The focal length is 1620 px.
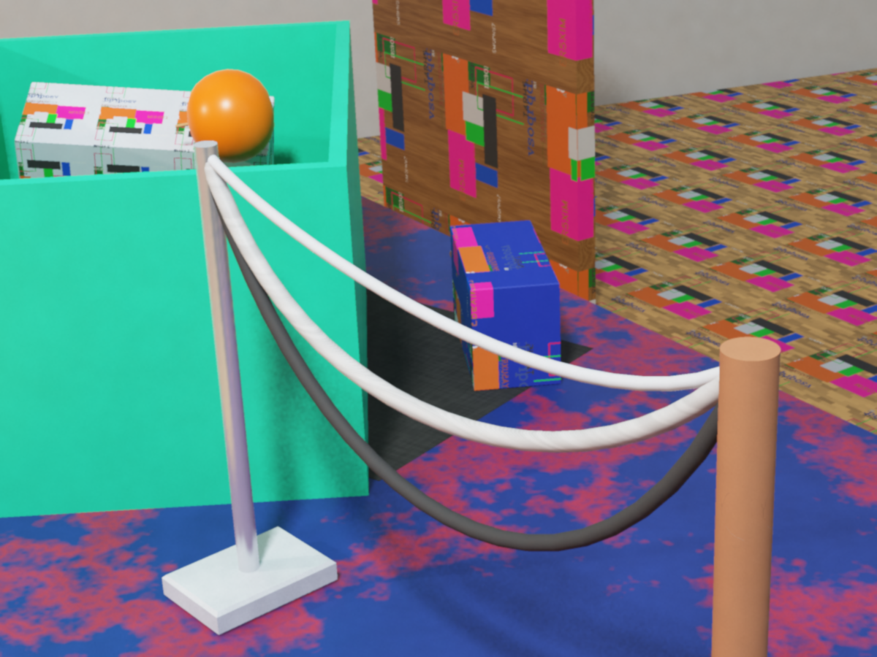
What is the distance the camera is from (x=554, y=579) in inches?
36.87

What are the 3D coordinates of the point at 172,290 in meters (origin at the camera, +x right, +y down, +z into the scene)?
(-0.161, -0.023, 0.977)

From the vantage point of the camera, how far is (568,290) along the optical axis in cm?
320.6

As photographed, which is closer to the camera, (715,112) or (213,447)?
(213,447)

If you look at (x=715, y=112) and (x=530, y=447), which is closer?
(x=530, y=447)

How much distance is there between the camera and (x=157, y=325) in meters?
0.99

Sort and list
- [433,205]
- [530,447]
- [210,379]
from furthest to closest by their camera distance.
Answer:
[433,205]
[210,379]
[530,447]

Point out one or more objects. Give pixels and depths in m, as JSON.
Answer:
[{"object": "box", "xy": [505, 301], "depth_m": 1.148}]

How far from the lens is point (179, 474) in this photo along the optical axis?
102.6 centimetres

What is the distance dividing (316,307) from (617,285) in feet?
8.04

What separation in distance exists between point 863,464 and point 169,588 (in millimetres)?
449

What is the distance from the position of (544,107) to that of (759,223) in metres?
0.81

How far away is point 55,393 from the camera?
100.1cm

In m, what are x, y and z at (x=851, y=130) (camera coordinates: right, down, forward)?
(1.109, -0.533, 4.353)

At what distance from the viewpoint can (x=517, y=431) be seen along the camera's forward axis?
0.70m

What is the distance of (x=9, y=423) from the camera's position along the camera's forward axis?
100.7 centimetres

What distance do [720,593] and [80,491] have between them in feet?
1.74

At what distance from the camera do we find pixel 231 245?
837mm
